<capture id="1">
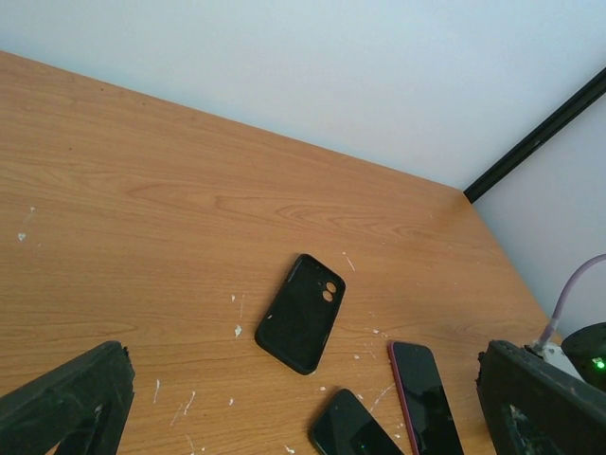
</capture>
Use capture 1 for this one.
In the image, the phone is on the right.
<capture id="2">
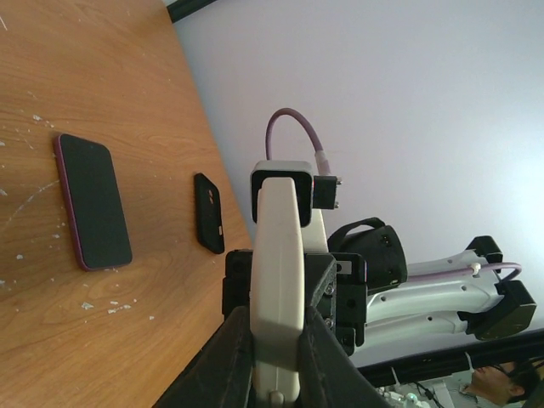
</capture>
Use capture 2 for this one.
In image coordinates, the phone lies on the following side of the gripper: left.
